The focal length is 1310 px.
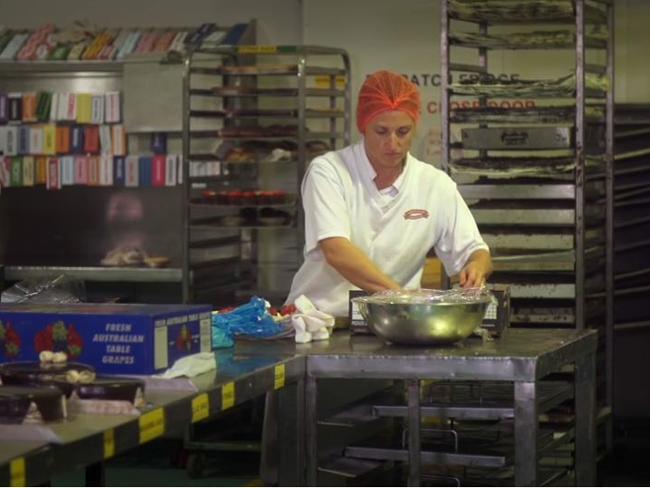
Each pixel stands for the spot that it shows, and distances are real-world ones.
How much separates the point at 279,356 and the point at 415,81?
4248 mm

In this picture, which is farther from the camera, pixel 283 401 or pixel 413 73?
pixel 413 73

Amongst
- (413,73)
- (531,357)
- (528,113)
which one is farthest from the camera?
(413,73)

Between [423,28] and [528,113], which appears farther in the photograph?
[423,28]

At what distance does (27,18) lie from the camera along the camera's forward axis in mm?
8520

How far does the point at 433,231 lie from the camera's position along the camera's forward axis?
4702mm

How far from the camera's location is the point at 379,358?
3703 mm

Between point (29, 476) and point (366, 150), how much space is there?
2.48 m

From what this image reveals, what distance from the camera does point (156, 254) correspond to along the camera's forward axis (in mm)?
8346

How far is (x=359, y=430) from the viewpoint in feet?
13.6

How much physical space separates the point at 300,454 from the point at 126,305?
703mm

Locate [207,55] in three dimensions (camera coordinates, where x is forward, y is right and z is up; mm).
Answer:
(7865, -703, 1129)

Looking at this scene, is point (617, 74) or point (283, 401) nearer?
point (283, 401)

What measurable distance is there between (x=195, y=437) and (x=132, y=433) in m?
4.25

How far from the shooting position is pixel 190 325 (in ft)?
11.2

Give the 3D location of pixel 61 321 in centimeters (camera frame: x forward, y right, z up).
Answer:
(327, -65, -19)

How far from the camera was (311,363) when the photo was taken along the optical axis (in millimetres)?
3766

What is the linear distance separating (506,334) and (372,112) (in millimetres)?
927

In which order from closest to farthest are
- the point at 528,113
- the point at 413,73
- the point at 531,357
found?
the point at 531,357
the point at 528,113
the point at 413,73

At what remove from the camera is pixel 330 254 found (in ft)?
14.6

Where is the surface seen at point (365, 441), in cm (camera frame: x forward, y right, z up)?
(407, 12, -61)

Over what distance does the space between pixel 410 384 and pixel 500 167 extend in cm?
276

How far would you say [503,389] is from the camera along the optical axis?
14.2ft
